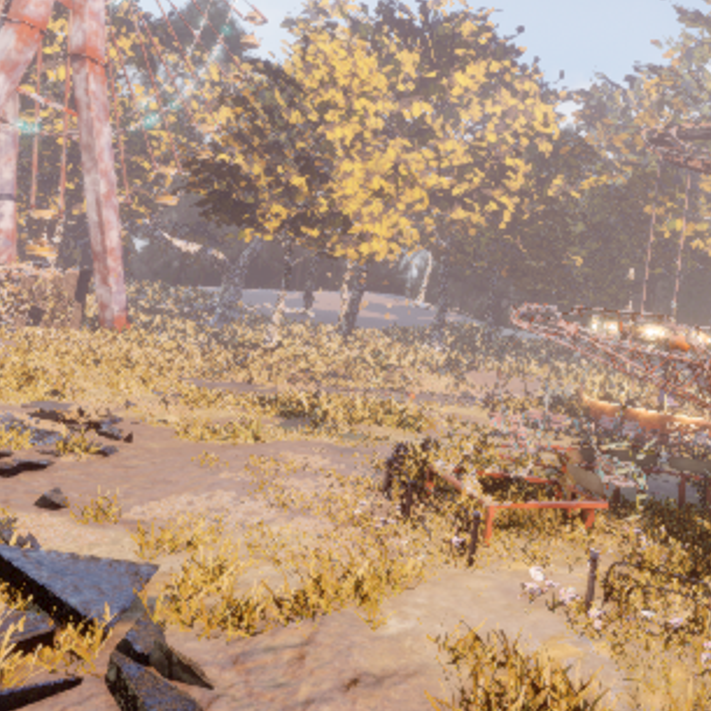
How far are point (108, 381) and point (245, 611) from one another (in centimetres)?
1849

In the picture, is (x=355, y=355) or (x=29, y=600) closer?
(x=29, y=600)

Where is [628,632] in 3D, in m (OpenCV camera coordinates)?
(3.24, 3.18, 8.83)

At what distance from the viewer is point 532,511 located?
47.4 feet

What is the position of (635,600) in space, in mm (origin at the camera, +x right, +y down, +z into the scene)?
(3489, 2961, 9229)

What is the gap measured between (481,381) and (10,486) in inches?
1661

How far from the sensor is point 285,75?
1589 inches

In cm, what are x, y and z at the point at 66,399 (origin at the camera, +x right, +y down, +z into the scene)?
(-804, 102, 2403)

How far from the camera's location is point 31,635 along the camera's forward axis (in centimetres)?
774

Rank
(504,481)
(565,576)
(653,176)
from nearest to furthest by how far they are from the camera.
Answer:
(565,576)
(504,481)
(653,176)

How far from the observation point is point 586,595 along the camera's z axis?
9.71 m

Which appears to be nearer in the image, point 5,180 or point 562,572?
point 562,572

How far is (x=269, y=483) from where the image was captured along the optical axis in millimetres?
14894

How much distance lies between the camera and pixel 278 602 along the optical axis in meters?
8.97

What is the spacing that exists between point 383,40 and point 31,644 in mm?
53074

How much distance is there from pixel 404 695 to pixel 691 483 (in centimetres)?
1800

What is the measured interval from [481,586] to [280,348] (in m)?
35.5

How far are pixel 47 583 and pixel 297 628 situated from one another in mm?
2691

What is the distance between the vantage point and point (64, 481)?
48.6 feet

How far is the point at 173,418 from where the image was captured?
22.7 metres

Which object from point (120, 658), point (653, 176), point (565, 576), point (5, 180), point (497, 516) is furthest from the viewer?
point (653, 176)

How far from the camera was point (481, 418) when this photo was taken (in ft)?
107

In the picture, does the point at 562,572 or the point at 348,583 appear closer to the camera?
the point at 348,583
